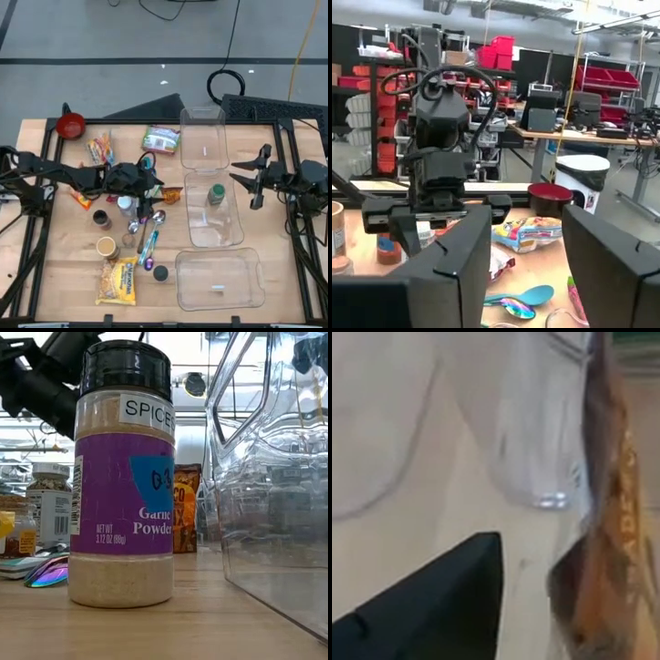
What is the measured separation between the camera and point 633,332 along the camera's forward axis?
0.261 metres

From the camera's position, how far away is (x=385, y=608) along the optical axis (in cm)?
7.9

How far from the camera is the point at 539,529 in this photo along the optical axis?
23.8 cm

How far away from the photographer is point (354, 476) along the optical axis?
0.868 feet

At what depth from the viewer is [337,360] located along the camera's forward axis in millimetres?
304

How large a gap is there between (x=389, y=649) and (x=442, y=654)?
0.038ft

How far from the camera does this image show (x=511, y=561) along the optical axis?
0.233 meters

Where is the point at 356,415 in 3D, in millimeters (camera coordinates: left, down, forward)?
(59, -35, 283)

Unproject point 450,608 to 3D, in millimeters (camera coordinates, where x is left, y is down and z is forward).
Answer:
(5, 14, 81)

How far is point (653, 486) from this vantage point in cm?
24.1

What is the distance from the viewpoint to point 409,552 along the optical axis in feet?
0.793

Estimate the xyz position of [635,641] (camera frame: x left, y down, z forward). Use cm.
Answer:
(-2.9, 3.0, 13.3)

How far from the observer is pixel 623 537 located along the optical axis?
0.123 metres
